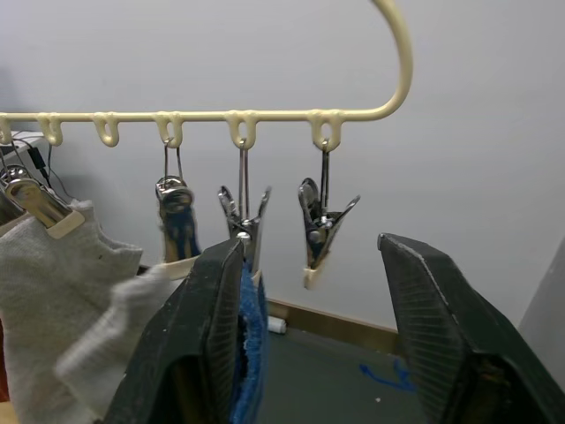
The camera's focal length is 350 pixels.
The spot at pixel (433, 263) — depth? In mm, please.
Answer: 78 millimetres.
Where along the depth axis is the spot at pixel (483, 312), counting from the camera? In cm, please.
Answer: 6.6 centimetres or so.
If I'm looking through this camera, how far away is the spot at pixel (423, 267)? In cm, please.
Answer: About 7.7 centimetres from the camera.
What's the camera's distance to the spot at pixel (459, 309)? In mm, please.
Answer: Somewhere near 66 millimetres.
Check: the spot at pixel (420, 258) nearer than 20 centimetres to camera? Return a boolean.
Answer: True
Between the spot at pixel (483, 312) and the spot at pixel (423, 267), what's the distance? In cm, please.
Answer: Somewhere around 1.5 centimetres.
